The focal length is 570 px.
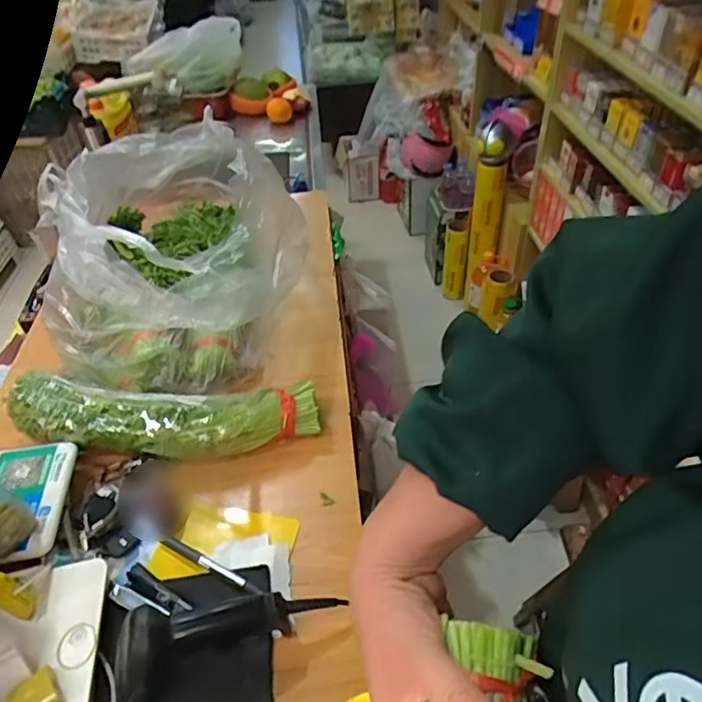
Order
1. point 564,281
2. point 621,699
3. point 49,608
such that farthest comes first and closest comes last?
point 49,608
point 564,281
point 621,699

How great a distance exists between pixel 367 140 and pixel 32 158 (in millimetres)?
1384

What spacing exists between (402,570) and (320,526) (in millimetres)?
277

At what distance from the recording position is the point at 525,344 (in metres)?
0.321

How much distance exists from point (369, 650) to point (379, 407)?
2.483ft

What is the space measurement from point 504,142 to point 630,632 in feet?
5.349

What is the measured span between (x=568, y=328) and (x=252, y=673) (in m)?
0.404

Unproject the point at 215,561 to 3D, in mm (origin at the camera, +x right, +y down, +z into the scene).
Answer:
(-137, 213, 575)

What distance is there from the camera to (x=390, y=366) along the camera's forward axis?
3.776 ft

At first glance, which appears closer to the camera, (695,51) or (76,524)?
(76,524)

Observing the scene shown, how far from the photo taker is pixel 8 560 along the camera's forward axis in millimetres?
551

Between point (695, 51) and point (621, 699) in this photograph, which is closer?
point (621, 699)

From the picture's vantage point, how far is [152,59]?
62.97 inches

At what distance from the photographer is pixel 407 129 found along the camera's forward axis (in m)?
2.234

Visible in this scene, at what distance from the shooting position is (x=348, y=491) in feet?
2.063

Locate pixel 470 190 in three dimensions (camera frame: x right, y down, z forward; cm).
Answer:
(42.7, -57.1, 202.5)

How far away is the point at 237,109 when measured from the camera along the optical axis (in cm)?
164.4

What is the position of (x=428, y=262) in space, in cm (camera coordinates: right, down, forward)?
(30.4, -34.7, 223.2)

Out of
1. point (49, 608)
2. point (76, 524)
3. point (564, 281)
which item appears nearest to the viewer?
point (564, 281)

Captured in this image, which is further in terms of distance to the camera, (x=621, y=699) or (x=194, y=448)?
(x=194, y=448)

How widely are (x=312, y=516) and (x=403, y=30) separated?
2235 mm

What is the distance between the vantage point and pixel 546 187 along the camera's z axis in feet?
5.437

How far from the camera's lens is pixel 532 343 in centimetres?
31.7
